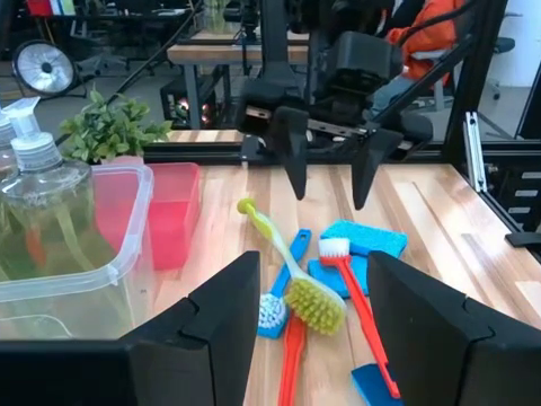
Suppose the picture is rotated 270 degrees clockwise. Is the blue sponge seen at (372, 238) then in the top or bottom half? Top
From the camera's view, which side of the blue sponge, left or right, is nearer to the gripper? Left
